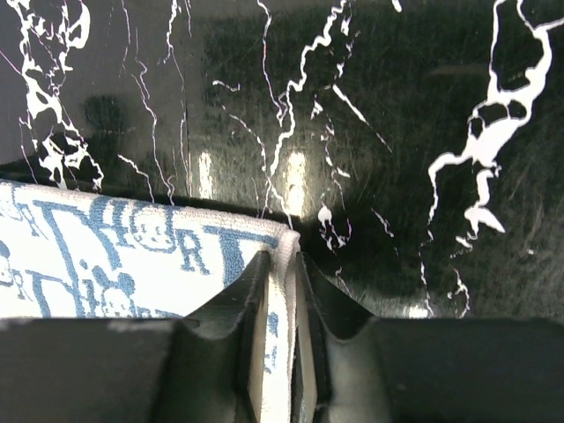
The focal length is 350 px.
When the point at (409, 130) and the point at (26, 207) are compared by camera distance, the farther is the point at (26, 207).
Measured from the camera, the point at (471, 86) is 110 mm away.
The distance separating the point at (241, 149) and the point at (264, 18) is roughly 51 mm.
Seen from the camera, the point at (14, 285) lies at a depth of 251 mm.
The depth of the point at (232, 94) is 143 mm.
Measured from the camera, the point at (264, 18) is 129 mm away.
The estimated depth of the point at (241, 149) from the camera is 149 mm.
